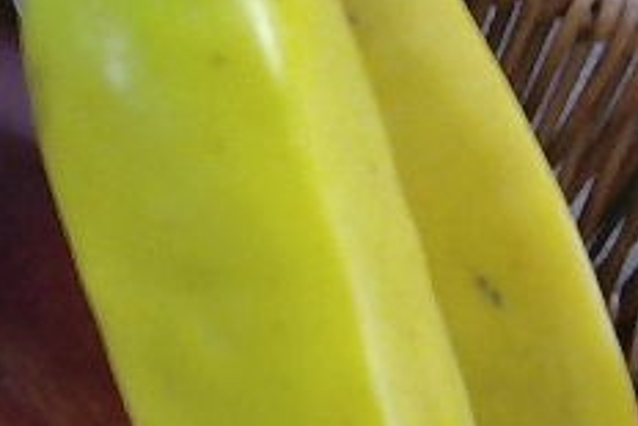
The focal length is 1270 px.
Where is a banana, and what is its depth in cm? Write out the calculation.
Position in the image: (224, 180)
Opposite edges: (135, 423), (454, 363)
Span in the image = sqrt((454 - 135)^2 + (423 - 363)^2) = 325 px
Actual span: about 2.7 cm
Distance = focal length * actual span / span in the image = 1270 * 2.7 / 325 = 10.6 cm
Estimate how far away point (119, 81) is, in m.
0.100
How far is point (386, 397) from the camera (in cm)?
9.8
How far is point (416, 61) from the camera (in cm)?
12.8
